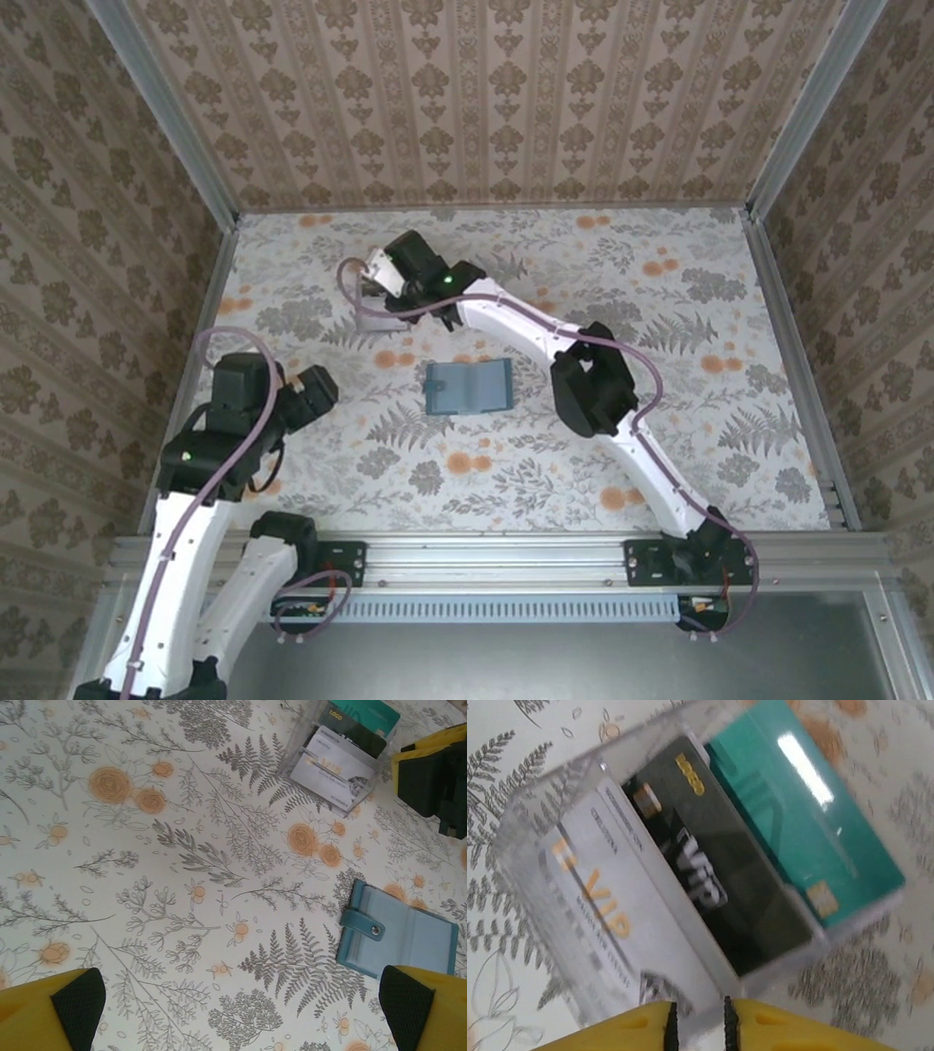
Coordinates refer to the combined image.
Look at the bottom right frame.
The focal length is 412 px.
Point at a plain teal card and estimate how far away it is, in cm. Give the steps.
Location: (799, 810)
Endpoints: (738, 717), (864, 908)
Span in the image = √((864 - 738)² + (908 - 717)²) = 229 px
Real span ≈ 8.4 cm
Distance from the camera = focal length × real span / span in the image = 412 × 8.4 / 229 = 15.1 cm
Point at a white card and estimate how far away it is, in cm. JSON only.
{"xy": [605, 926], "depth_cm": 15.1}
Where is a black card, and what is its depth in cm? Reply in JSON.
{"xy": [705, 873], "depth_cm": 15.0}
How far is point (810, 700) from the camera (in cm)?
24.2
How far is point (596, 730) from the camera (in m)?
0.204
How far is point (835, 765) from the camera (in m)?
0.234
